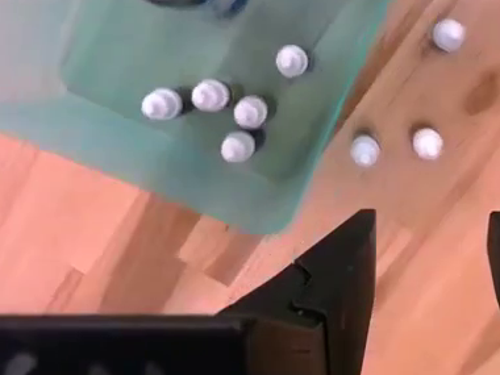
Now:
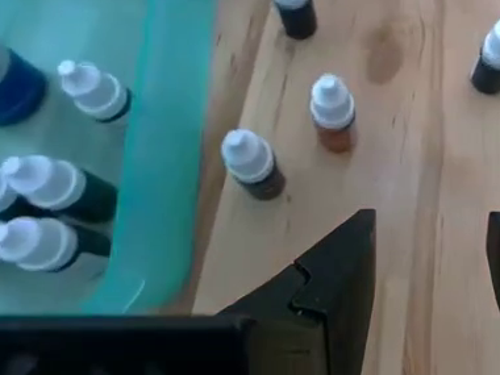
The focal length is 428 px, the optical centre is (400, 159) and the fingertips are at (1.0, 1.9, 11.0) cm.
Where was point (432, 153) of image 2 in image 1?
[468, 178]
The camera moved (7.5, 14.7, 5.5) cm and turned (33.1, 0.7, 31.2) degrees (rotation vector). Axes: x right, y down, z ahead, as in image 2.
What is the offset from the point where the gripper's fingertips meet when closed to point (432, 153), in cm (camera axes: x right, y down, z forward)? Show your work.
Same point in image 1: (468, 178)
Lens distortion: small
Without the rotation = (468, 178) rotated by (-33.1, -0.7, -31.2) degrees = (550, 400)
Parallax in y = 400 - 153 = 247 px
Pixels from centre = 400 - 159 = 241 px
Depth = (focal length * move down - pixels from centre * move ahead) / parallax = (428 * 14.7 - 241 * 5.5) / 247 = (6291.6 - 1325.5) / 247 = 4966.1 / 247 = 20.1 cm
Right of the camera = (x - centre x) * depth / focal length = (432 - 400) * 20.1 / 428 = 1.5 cm
Down from the camera = (y - centre y) * depth / focal length = (153 - 159) * 20.1 / 428 = -0.3 cm
Offset = (right, down, depth) - fingertips = (1.5, -0.3, 20.1) - (1.0, 1.9, 11.0) = (0.5, -2.2, 9.1) cm
Between the fingers? no
